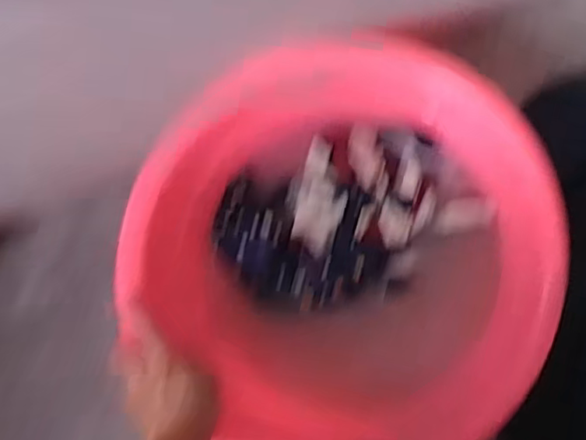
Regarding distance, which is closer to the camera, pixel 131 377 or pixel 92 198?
pixel 131 377

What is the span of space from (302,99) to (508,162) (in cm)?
27.0

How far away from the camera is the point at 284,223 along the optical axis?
0.80 meters

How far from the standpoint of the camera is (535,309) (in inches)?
25.72

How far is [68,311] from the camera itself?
0.97 m

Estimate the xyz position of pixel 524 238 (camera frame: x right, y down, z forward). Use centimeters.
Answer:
(27.2, 2.3, 69.1)

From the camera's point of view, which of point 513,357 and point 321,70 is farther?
point 321,70

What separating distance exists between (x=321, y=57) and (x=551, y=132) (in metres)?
0.35

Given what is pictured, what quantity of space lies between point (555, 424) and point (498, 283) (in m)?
0.23

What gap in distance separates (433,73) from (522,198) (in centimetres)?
23.4

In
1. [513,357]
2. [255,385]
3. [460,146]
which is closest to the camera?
[513,357]

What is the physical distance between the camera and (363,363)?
87.8 centimetres

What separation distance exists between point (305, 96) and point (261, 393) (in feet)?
1.28

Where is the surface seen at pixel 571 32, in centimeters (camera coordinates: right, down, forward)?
(39.7, -27.0, 80.8)

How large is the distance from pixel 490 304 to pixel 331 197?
0.818 feet

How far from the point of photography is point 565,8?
2.582 feet

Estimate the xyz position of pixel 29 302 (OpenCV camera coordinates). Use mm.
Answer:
(-349, 109, 955)

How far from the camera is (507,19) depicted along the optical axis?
0.82 metres

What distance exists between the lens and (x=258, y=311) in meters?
0.82

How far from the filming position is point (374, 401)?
88.1 centimetres

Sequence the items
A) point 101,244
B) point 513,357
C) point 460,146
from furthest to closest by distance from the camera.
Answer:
point 101,244 > point 460,146 > point 513,357

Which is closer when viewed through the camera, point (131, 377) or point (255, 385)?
point (131, 377)

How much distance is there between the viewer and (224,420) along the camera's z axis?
0.83 metres
